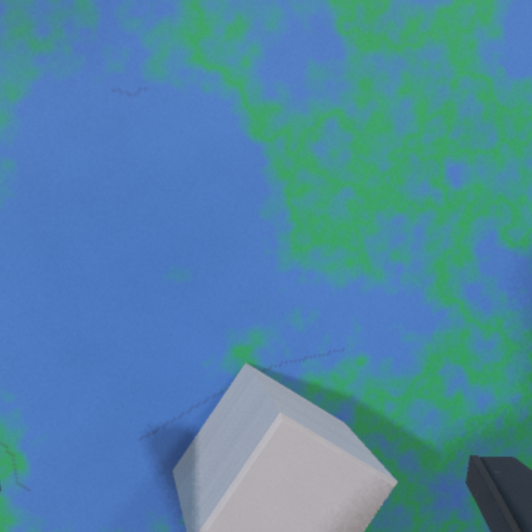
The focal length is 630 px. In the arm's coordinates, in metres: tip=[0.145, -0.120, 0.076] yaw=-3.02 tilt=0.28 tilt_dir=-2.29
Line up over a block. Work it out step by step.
Block: pixel (277, 466)
Going straight down, the gripper lands at: (193, 373)
Error right in the image ≈ 0.010 m
Error up in the image ≈ -0.007 m
Image right, in the arm's axes = (cos(yaw), sin(yaw)) = (cos(-3.02), sin(-3.02)) = (-0.993, -0.121)
Image up, in the arm's axes = (-sin(yaw), cos(yaw)) = (0.121, -0.993)
Move = error right · image right + error up · image up = 0.010 · (-0.993, -0.121) + (-0.007) · (0.121, -0.993) = (-0.011, 0.006) m
New position = tip + move = (0.145, -0.120) + (-0.011, 0.006) = (0.134, -0.114) m
Length of the move = √((-0.011)² + 0.006²) = 0.013 m
Lined up to begin with (within 0.02 m)? 0.013 < 0.02, so yes
